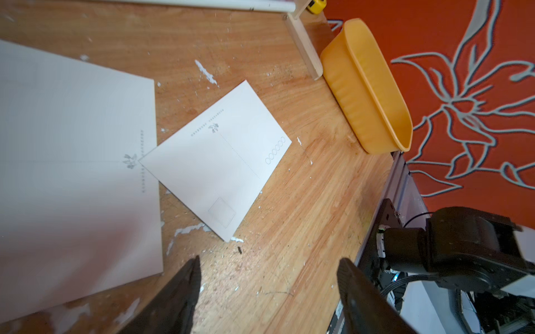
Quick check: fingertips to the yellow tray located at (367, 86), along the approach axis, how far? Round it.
about 26 centimetres

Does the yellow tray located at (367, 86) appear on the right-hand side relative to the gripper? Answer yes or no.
yes

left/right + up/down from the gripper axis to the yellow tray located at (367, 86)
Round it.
right 16 centimetres, up 5 centimetres

